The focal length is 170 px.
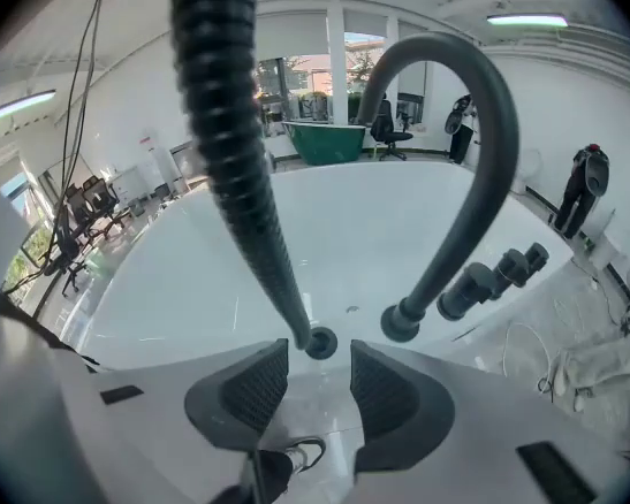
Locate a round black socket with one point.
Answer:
(320, 342)

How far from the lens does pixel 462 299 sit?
0.179 metres

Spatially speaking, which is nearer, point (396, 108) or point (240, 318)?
point (240, 318)

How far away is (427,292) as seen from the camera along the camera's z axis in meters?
0.141

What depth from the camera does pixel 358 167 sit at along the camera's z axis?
71.5cm

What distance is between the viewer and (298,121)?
2.653m

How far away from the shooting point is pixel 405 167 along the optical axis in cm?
72.8

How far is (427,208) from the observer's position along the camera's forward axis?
82.1 centimetres

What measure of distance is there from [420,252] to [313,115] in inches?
119.08

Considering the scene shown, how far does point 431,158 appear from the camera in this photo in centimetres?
269.8

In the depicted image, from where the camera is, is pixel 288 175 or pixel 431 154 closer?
pixel 288 175

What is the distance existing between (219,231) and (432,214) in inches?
42.70

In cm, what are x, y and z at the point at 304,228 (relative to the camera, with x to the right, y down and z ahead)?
(-4.8, -11.1, 80.7)

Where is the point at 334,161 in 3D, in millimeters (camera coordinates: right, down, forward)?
(298, -1390, 2497)

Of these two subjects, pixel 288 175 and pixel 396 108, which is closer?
pixel 288 175

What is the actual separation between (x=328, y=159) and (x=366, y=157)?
2.381 ft

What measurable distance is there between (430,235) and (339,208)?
53.9 cm

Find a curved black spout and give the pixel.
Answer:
(485, 135)

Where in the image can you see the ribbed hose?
(233, 135)

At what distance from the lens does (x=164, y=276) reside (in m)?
0.496
